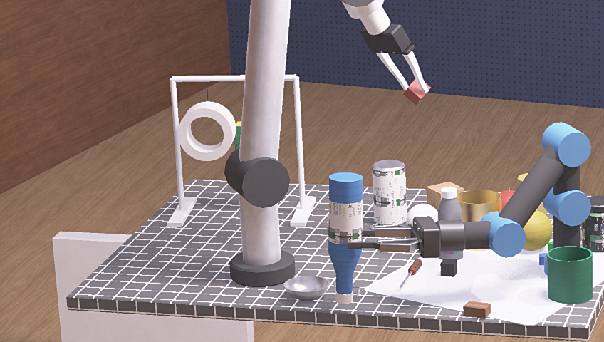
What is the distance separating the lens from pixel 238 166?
3.921 metres

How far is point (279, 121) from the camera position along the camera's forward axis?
3.911m

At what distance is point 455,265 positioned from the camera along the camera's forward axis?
395.3 cm

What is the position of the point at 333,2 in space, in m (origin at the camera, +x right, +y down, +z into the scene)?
(0.118, -0.627, 7.888)

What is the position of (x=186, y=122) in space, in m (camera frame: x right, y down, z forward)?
(-0.233, -0.097, 4.265)

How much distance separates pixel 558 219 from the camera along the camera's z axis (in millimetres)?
3886

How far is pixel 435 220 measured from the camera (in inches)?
162.99

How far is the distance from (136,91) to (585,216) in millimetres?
3901

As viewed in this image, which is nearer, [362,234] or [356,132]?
[362,234]

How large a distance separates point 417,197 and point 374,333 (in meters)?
1.256

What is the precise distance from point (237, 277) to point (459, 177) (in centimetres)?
294.3

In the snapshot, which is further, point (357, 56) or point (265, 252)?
point (357, 56)

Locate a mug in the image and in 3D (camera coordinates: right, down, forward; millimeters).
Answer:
[570, 274], at (478, 185, 3773)

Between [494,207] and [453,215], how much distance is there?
101 millimetres

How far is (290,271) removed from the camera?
13.036 feet

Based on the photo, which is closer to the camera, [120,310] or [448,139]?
[120,310]

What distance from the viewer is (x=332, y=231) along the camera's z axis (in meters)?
3.746

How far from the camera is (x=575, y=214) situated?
3.868 metres
